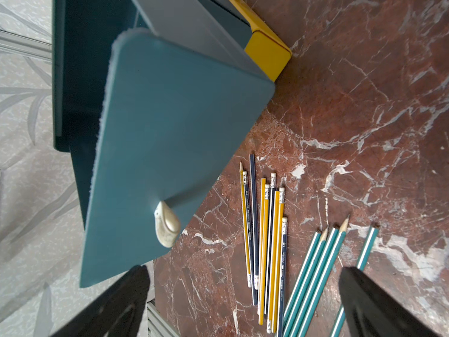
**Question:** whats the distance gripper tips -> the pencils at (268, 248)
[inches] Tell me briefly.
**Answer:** The fingertips are 8.0 inches from the pencils at (268, 248).

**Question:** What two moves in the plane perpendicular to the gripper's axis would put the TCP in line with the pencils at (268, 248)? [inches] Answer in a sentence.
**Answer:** The gripper should go 1.4 inches to the right and 5.7 inches down.

